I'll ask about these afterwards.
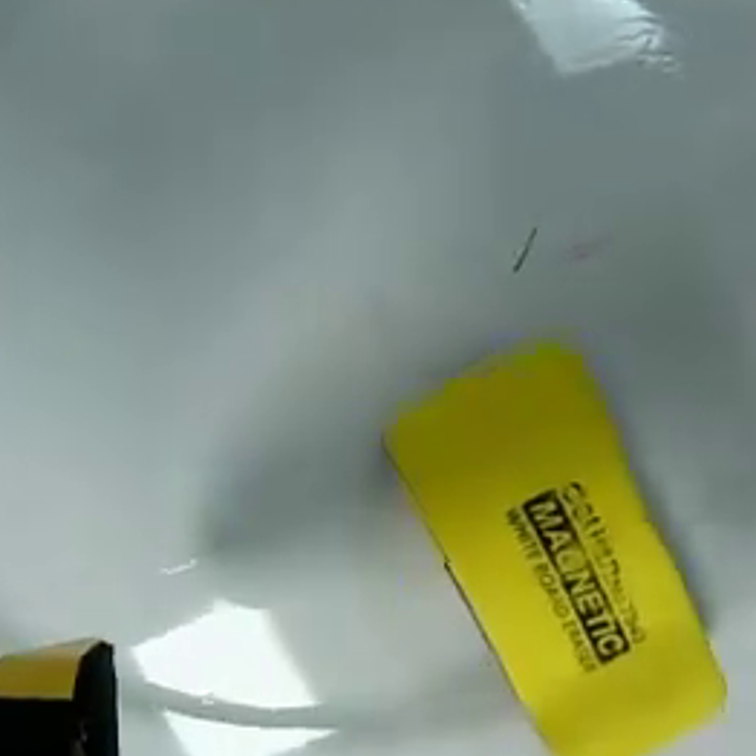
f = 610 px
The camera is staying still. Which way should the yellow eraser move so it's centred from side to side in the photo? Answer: left
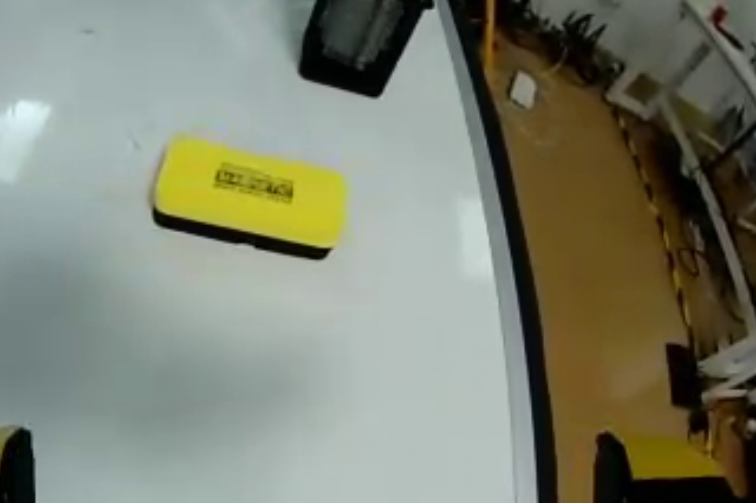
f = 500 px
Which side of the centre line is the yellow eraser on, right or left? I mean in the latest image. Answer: left
